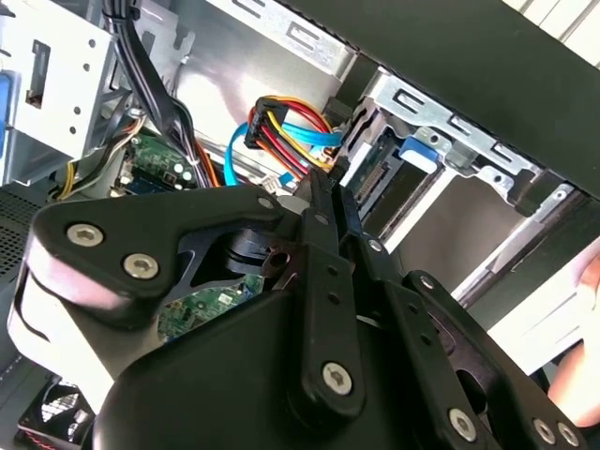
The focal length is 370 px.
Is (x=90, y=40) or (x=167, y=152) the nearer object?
(x=90, y=40)

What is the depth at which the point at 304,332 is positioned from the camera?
71 millimetres

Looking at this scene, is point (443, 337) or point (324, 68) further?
point (324, 68)

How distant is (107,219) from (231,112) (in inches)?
10.38

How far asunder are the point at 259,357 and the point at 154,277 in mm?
25

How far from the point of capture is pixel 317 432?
0.061m

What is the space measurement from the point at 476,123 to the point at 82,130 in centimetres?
16.8

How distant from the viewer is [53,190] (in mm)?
349

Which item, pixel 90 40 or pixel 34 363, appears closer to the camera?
pixel 90 40

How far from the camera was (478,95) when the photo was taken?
0.136 metres

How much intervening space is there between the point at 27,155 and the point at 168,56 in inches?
4.20

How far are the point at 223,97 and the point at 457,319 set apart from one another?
27.2 cm

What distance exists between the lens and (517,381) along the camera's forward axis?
90 mm

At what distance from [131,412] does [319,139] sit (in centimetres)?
17.6

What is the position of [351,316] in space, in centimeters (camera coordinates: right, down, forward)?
(1.1, 2.0, 8.0)

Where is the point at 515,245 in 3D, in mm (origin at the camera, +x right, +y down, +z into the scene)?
(101, 10, 172)

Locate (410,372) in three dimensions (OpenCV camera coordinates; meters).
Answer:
(0.023, 0.031, 0.076)

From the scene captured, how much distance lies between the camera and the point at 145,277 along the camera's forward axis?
0.069 m

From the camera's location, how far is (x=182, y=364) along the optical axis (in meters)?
0.061

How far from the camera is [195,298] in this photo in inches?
16.11

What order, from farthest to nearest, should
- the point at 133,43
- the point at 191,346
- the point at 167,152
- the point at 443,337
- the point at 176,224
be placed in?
the point at 167,152 → the point at 133,43 → the point at 443,337 → the point at 176,224 → the point at 191,346

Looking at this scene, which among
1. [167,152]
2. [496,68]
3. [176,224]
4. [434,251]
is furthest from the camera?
[167,152]

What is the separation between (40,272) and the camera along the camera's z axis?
2.62 inches
